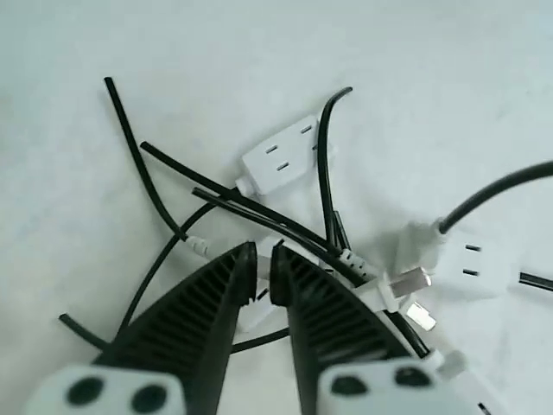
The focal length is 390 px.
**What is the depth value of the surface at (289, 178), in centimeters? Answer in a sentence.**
The z-distance from the camera to the surface at (289, 178) is 20.6 cm.

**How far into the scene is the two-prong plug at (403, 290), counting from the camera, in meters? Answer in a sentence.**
The camera sees the two-prong plug at (403, 290) at a depth of 0.188 m.

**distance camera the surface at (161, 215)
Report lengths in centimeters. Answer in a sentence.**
From the lens, the surface at (161, 215) is about 21.7 cm away.

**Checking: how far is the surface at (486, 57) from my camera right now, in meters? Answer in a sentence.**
The camera sees the surface at (486, 57) at a depth of 0.251 m.

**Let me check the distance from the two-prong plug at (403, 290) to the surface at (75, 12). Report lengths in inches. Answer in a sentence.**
The segment joining the two-prong plug at (403, 290) and the surface at (75, 12) has a length of 11.4 in.

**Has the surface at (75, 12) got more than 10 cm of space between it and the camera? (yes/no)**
Yes.

